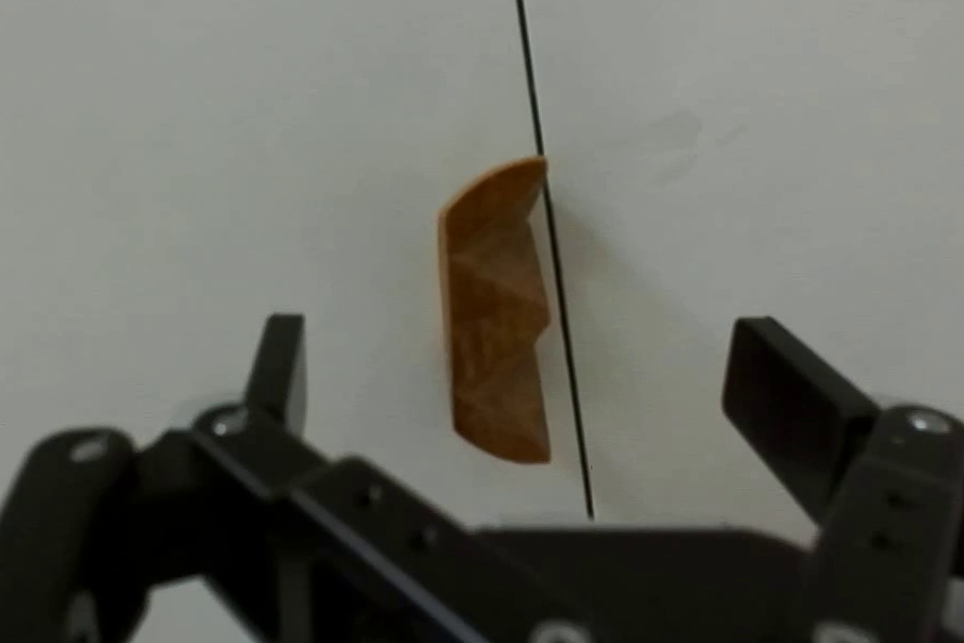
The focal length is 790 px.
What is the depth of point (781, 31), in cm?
18.5
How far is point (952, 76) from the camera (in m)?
0.187
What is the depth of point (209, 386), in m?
0.213
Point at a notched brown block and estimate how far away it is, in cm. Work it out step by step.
Location: (496, 314)
Edges: (491, 171), (497, 455)
Apparent size = √((497 − 491)² + (455 − 171)²) = 284 px
Actual size ≈ 6.7 cm
Depth = focal length × actual size ÷ apparent size = 790 × 6.7 ÷ 284 = 18.6 cm
